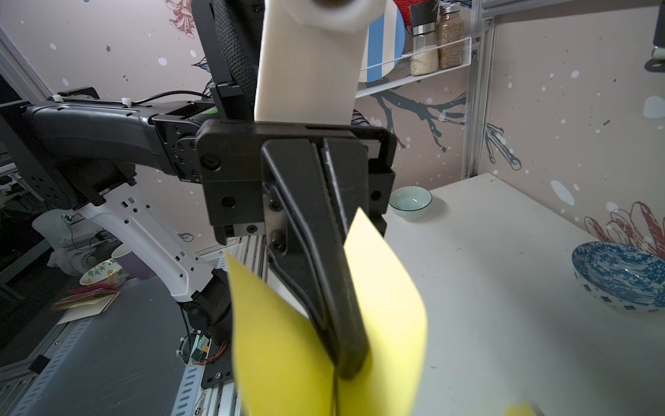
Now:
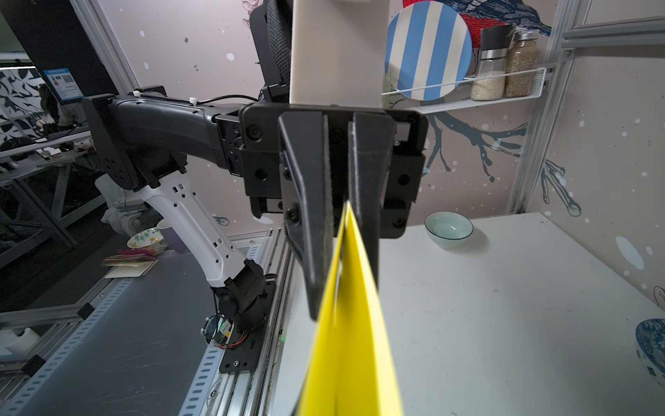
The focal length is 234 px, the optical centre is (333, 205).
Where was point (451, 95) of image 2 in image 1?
[393, 74]
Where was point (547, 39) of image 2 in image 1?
[470, 11]
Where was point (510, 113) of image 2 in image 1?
[449, 84]
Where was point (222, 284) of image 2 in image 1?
[190, 298]
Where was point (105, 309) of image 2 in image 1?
[63, 357]
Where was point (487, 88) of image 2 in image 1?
[423, 62]
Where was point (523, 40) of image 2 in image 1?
[447, 13]
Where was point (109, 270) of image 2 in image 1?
[63, 315]
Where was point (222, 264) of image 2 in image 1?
[188, 277]
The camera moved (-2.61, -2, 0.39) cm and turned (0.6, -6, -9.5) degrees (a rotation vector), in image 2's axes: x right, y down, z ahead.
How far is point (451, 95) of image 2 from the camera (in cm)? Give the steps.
Same point in image 1: (393, 74)
Lens distortion: small, but non-square pixels can throw off triangulation
Depth ≈ 54.6 cm
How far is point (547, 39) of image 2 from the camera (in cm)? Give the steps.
Same point in image 1: (470, 11)
Lens distortion: small, but non-square pixels can throw off triangulation
Depth ≈ 54.5 cm
